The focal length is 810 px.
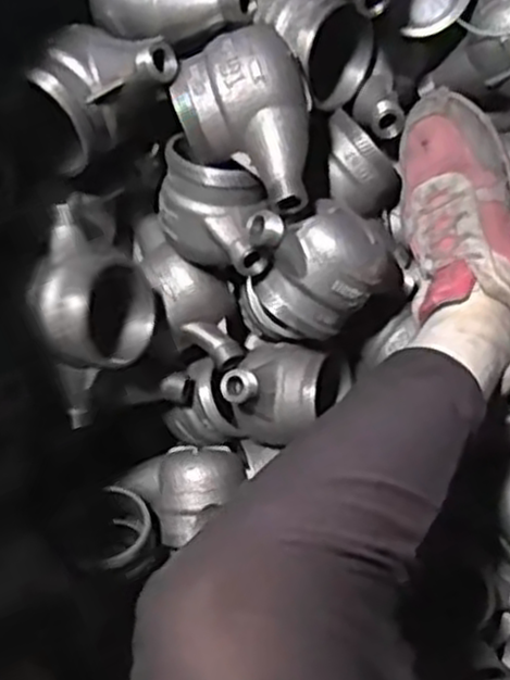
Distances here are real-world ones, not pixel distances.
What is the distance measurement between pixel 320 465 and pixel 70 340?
0.23 metres

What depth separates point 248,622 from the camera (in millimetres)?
315

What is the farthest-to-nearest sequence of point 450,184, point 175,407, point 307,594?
point 175,407 > point 450,184 > point 307,594

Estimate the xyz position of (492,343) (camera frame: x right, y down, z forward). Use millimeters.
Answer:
(169, 4, 577)

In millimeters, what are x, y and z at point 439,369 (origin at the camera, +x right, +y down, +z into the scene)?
(118, 20, 517)

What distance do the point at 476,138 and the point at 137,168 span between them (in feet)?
0.85

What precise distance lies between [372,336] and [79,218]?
0.24 metres

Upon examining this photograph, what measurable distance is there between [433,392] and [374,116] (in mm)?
246

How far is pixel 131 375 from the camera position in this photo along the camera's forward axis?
658mm

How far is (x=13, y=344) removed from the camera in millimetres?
611

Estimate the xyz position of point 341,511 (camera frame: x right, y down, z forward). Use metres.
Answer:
(0.042, 0.082, 0.380)

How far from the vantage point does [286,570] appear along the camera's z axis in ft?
1.08

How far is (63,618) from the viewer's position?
0.66 metres

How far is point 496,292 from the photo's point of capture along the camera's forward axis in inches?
23.03

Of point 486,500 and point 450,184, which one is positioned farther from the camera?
point 486,500

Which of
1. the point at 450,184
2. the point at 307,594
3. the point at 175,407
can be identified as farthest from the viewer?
the point at 175,407

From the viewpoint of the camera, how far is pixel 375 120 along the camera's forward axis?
25.09 inches

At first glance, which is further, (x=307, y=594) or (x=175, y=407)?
(x=175, y=407)

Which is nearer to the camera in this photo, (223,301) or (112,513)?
(223,301)

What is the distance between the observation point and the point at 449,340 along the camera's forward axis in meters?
0.56

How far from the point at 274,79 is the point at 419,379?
21.5cm

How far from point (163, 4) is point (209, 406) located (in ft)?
0.98

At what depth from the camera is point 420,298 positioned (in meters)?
0.62
